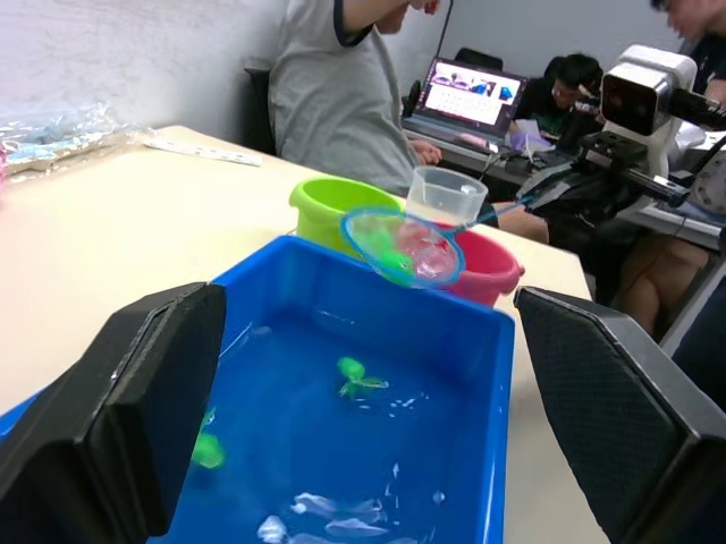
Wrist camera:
closer: pixel x=418, y=212 or pixel x=309, y=50 - Pixel x=418, y=212
camera range to pixel x=315, y=399 - 30.9 cm
sensor-to-pixel x=440, y=498 distance - 25.6 cm
camera depth of pixel x=368, y=159 - 102.5 cm
